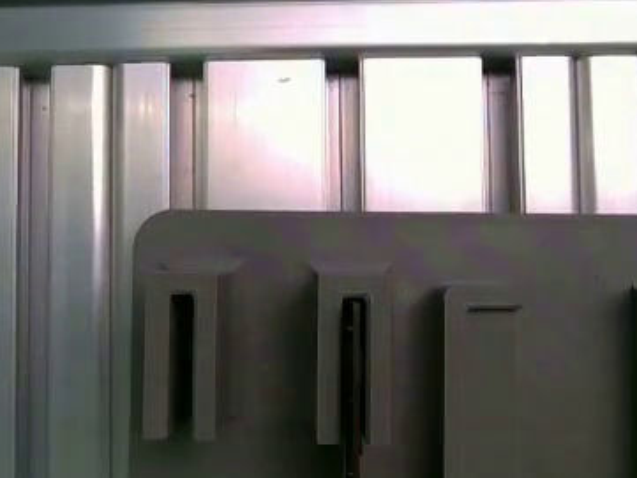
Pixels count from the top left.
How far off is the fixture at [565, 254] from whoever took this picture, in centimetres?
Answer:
Maybe 17.1 cm.
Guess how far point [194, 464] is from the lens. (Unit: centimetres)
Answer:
Around 16.7 cm.
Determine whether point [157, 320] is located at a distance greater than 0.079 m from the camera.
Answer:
yes
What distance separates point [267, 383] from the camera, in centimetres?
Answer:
Point [267, 383] sits about 16.8 cm away.
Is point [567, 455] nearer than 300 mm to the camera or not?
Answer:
yes
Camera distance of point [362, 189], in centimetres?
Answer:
About 17.6 cm from the camera.
